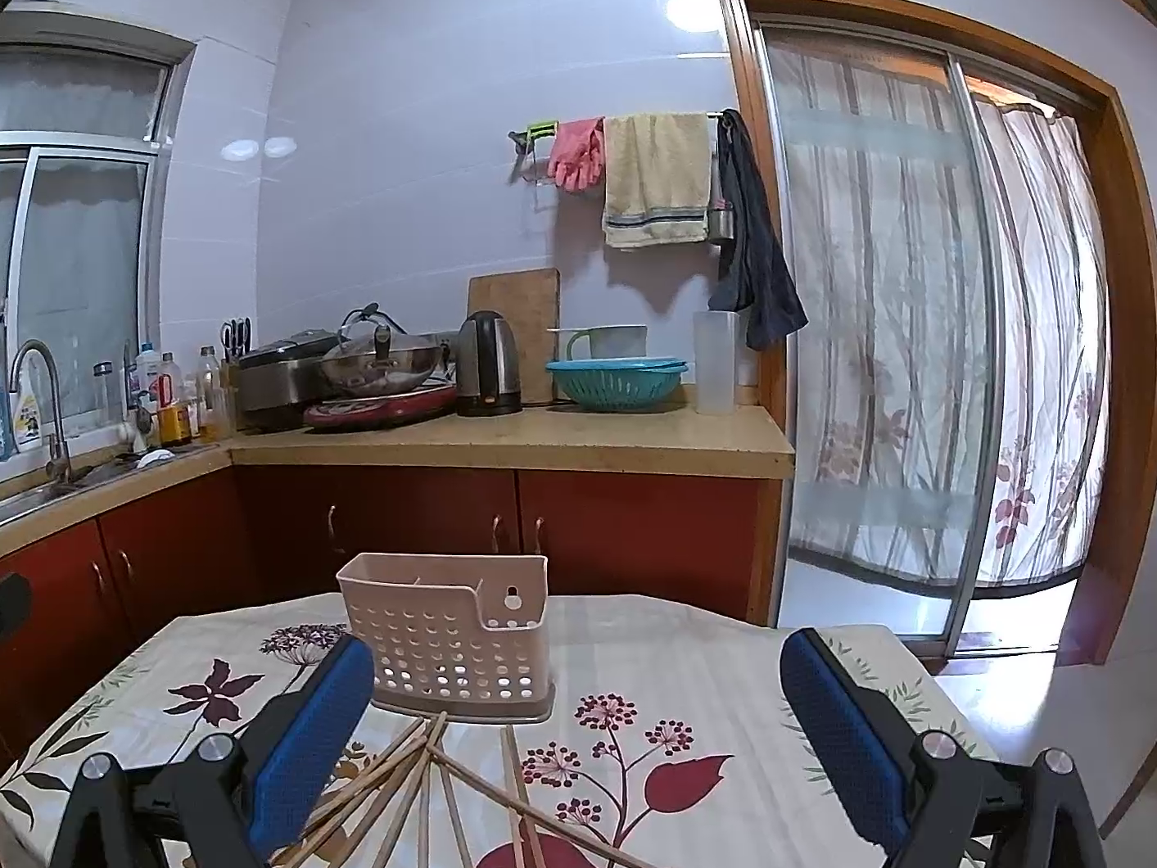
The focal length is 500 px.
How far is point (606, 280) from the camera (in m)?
1.18
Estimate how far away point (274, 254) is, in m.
1.44
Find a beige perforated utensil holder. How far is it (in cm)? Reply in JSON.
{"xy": [454, 629], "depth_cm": 41.0}
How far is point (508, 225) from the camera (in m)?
1.21
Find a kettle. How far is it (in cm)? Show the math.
Location: (485, 341)
Endpoints: (456, 364), (519, 361)
Span in the image = sqrt((519 - 456)^2 + (364 - 361)^2) = 63 px
Physical span: about 14.0 cm
Depth = focal length * physical span / span in the image = 500 * 14.0 / 63 = 111.1 cm
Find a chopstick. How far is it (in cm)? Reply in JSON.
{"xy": [467, 777], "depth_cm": 36.0}
